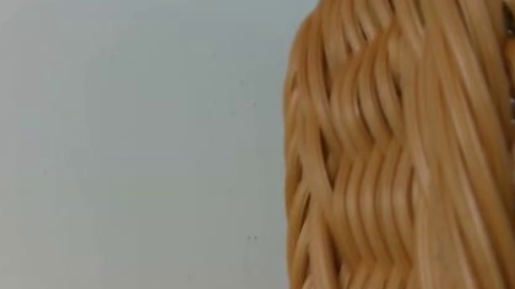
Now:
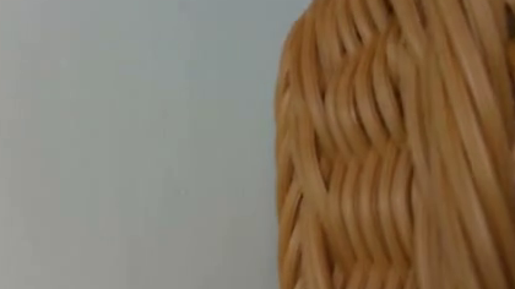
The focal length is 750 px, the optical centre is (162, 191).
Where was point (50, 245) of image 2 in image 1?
[151, 271]
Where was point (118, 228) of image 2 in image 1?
[206, 254]
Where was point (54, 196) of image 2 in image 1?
[151, 231]
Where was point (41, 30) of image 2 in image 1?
[131, 99]
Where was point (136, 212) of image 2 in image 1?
[220, 240]
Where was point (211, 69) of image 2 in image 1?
[276, 115]
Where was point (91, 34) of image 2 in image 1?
[172, 98]
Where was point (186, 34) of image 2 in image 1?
[253, 89]
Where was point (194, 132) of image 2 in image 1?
[265, 170]
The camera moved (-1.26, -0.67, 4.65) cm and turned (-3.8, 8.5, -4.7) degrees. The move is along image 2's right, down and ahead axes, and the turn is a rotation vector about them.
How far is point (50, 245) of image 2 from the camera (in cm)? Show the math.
In image 1: (151, 271)
Lens distortion: small
Without the rotation = (151, 271) rotated by (3.8, -8.5, 4.7) degrees = (34, 216)
Parallax in y = 216 - 245 = -29 px
Pixels from centre = 216 - 191 = 25 px
Depth = (focal length * move down - pixels from centre * move ahead) / parallax = (750 * (-0.67) - 25 * 4.65) / (-29) = (-502.5 - 116.25) / (-29) = -618.75 / (-29) = 21.3 cm
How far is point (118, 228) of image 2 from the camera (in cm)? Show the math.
In image 1: (206, 254)
Lens distortion: small
Without the rotation = (206, 254) rotated by (3.8, -8.5, 4.7) degrees = (91, 203)
Parallax in x = 91 - 118 = -27 px
Pixels from centre = 91 - 162 = -71 px
Depth = (focal length * move right - pixels from centre * move ahead) / parallax = (750 * (-1.26) - (-71) * 4.65) / (-27) = (-945 - (-330.15)) / (-27) = -614.85 / (-27) = 22.8 cm
